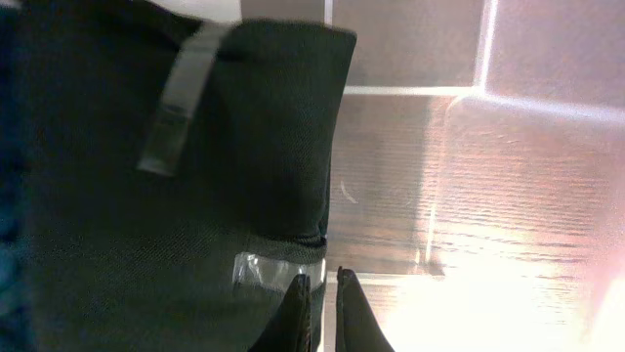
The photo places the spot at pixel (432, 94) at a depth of 16.4 cm.
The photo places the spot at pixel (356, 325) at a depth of 6.4 cm.
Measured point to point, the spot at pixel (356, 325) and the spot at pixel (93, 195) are 11.1 cm apart.
